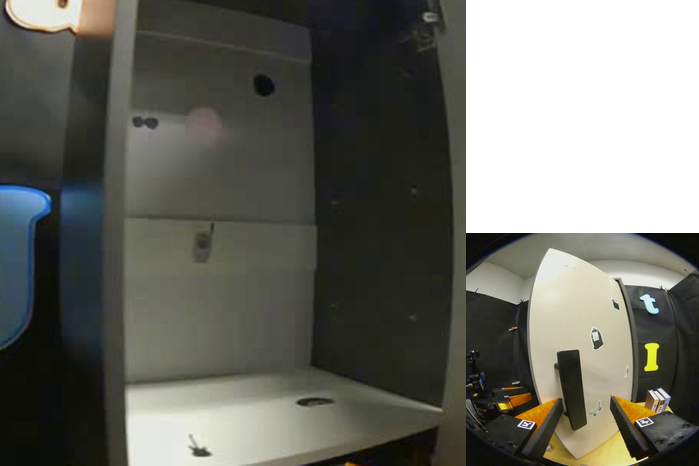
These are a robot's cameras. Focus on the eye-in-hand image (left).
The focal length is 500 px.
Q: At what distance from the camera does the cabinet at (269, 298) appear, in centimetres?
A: ~66.7 cm
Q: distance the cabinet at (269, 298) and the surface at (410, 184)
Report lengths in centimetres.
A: ~26.4 cm
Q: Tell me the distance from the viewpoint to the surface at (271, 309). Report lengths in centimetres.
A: ~66.8 cm
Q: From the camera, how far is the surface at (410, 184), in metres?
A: ~0.529 m
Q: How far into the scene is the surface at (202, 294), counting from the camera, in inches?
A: ~24.7 in
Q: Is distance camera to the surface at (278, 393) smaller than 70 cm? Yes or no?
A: yes
